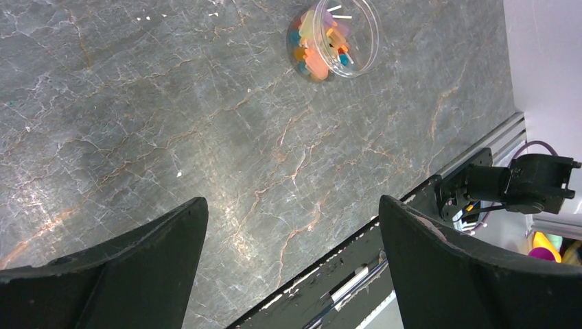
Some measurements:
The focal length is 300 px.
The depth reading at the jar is 0.318 m.
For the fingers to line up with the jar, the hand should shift 0.046 m right.
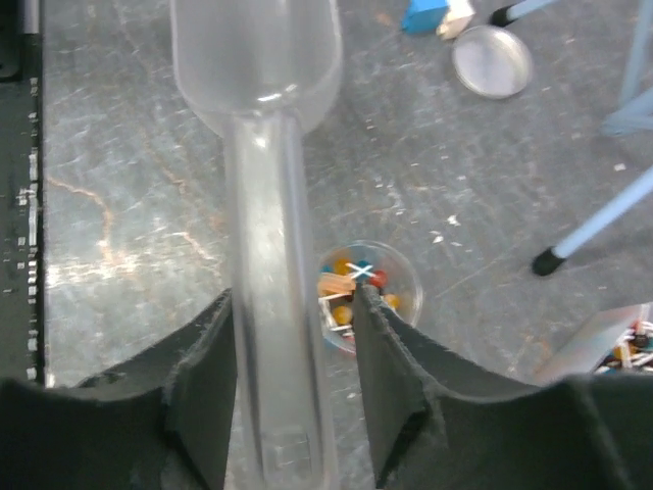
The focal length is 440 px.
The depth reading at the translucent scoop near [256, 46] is 0.142 m.
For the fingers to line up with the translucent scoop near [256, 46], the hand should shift 0.014 m left.
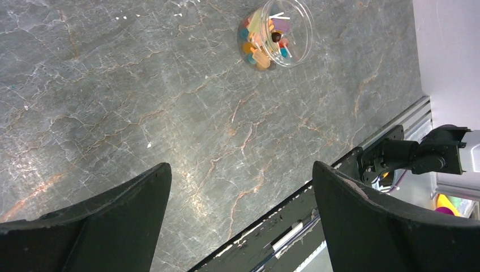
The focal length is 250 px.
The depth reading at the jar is 0.334 m.
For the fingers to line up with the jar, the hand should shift 0.048 m right.
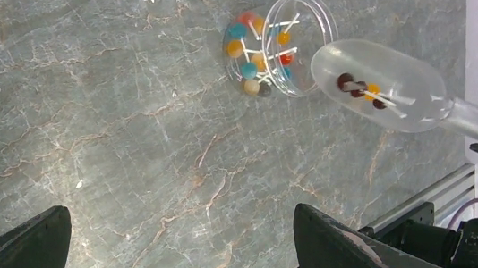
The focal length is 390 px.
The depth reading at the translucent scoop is 0.317 m.
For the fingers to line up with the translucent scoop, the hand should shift 0.164 m right.
